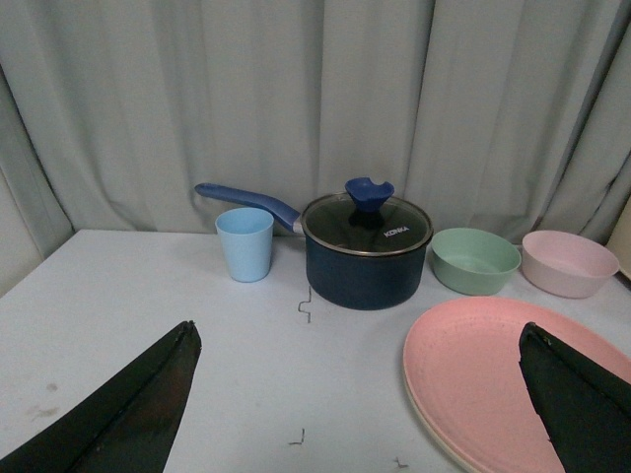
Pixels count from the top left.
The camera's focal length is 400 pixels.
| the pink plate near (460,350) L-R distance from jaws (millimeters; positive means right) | 150 |
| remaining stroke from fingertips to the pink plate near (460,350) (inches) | 9.2 |
